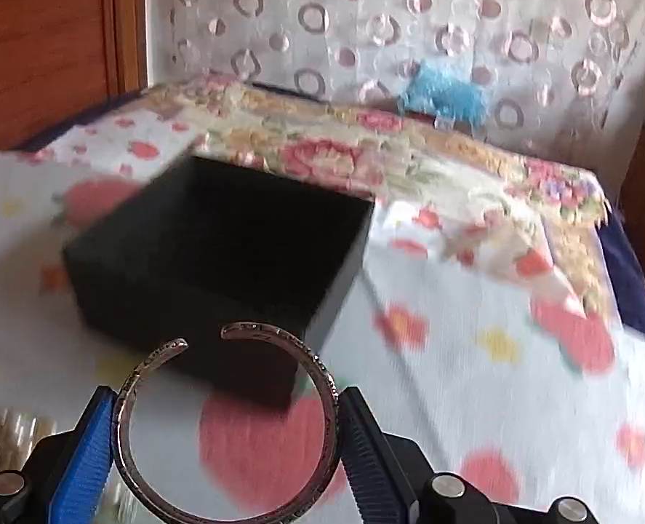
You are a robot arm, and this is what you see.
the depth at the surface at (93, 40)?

1.061 m

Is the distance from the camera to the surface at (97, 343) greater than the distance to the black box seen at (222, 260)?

no

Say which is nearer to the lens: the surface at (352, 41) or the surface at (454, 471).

the surface at (454, 471)

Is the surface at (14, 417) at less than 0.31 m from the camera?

yes

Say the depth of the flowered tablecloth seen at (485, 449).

0.205 m

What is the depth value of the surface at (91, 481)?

0.077 m

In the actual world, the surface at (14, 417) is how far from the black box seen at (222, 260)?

0.161 m

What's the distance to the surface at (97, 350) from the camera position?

0.214 m

